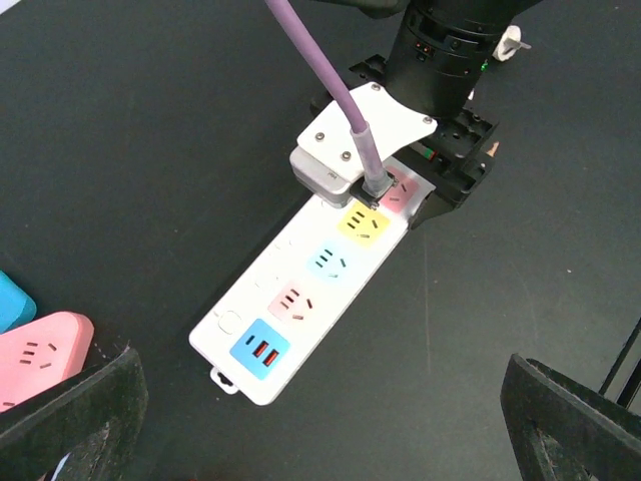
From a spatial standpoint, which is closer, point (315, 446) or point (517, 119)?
point (315, 446)

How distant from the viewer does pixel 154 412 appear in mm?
304

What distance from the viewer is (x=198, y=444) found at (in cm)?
29.6

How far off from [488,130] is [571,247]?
161 millimetres

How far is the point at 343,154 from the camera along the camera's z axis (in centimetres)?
22.2

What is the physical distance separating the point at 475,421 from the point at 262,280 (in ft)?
0.643

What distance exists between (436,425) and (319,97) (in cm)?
26.0

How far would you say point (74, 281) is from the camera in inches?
13.40

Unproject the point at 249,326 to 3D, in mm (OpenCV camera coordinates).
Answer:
(-54, 62, 295)

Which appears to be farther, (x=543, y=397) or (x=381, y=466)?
(x=381, y=466)

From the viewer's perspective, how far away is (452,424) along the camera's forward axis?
29.9 cm

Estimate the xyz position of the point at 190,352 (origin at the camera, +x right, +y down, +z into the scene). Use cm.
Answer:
(-10.6, 8.8, 31.9)

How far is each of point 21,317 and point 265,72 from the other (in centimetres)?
31.8

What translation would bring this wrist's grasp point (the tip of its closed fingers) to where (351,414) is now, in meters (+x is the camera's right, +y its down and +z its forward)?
(0.022, 0.099, 0.206)

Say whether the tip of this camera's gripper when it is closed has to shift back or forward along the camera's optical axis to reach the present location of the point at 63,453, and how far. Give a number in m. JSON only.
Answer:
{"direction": "back", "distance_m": 0.028}

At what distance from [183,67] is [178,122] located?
0.231 feet

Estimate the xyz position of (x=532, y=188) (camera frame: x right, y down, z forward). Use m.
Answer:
(0.196, -0.051, 0.363)

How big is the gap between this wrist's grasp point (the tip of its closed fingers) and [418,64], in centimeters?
19.2

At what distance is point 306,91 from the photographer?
40.3cm

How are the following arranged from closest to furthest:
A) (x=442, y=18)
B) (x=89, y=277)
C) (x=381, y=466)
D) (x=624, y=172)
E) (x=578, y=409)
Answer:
(x=578, y=409)
(x=442, y=18)
(x=381, y=466)
(x=89, y=277)
(x=624, y=172)

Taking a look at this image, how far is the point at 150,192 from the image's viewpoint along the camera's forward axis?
1.205ft

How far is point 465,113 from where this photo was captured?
263 mm

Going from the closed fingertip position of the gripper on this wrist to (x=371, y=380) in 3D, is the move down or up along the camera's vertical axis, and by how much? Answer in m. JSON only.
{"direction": "down", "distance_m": 0.075}

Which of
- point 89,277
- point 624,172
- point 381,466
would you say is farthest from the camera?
point 624,172

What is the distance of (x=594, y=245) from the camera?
34.4 centimetres

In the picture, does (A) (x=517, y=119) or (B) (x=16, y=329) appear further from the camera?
(A) (x=517, y=119)

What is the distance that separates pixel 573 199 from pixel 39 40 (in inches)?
22.86
